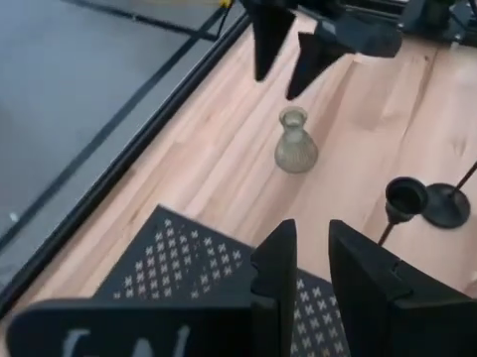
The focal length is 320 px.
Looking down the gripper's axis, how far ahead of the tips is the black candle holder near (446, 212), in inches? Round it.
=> 12 inches
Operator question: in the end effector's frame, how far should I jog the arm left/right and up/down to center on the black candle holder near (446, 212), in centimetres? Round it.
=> right: 21 centimetres, then down: 13 centimetres
